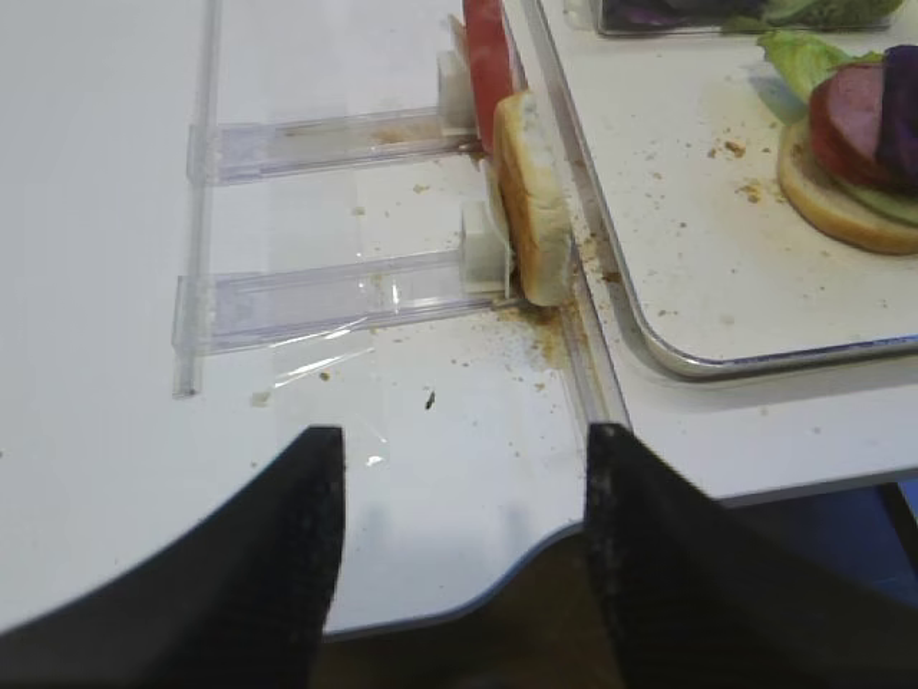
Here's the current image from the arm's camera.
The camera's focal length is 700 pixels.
Is the purple cabbage at pixel (897,151) less than 140 millimetres away from the gripper tips or not? Return JSON.
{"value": false}
